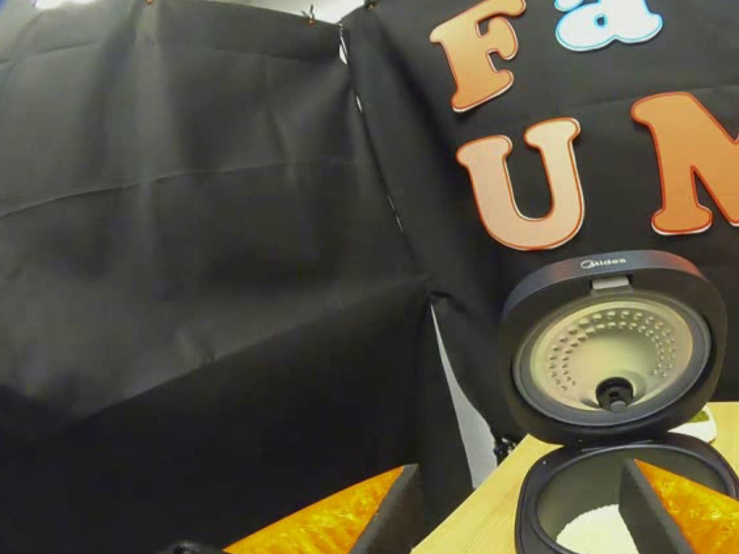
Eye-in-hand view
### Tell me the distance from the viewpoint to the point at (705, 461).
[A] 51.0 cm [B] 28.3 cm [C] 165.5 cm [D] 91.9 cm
B

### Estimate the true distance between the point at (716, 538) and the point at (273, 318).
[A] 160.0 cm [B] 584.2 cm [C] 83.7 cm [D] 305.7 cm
C

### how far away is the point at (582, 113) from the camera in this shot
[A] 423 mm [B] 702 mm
B

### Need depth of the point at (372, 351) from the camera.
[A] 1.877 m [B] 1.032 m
B

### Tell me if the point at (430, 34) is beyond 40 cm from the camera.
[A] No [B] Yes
B

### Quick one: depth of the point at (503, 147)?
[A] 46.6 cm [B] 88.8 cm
B

